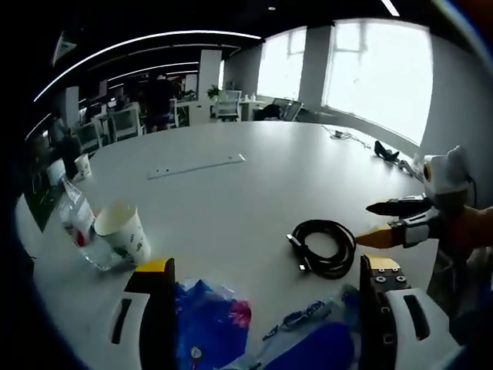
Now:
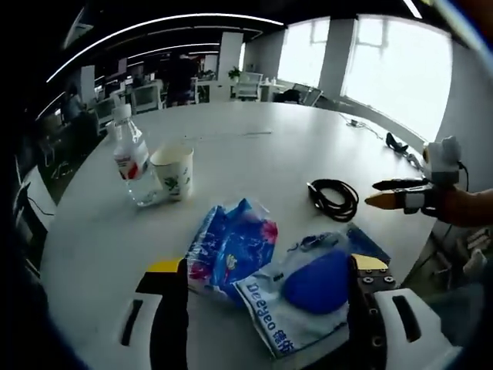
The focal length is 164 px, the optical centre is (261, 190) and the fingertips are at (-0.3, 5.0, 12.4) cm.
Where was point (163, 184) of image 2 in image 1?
[115, 252]
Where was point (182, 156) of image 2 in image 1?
[124, 222]
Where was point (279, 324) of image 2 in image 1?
out of view
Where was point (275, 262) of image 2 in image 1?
[249, 355]
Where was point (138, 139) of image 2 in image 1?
[75, 203]
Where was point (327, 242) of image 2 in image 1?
[317, 316]
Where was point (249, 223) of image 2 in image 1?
[214, 302]
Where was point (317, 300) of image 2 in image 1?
out of view
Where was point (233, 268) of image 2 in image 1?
[200, 359]
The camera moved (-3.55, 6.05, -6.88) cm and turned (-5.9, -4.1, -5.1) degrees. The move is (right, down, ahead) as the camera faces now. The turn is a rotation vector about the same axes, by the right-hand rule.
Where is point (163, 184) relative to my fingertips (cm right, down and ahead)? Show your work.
Same point in image 1: (115, 252)
Lens distortion: too large to triangulate
Depth by eye: about 23.3 cm
Right of the camera: about -16.0 cm
Down from the camera: about -0.9 cm
From the fingertips = (right, down, depth) - fingertips = (-16.0, -0.9, 23.3) - (-0.3, 5.0, 12.4) = (-15.7, -5.9, 10.9) cm
Would closing now pinch that exact spot? no
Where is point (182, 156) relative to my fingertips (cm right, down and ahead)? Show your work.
Same point in image 1: (124, 222)
Lens distortion: too large to triangulate
Depth by eye: about 25.9 cm
Right of the camera: about -14.0 cm
Down from the camera: about -6.0 cm
From the fingertips = (right, down, depth) - fingertips = (-14.0, -6.0, 25.9) - (-0.3, 5.0, 12.4) = (-13.7, -11.0, 13.5) cm
Would closing now pinch that exact spot? no
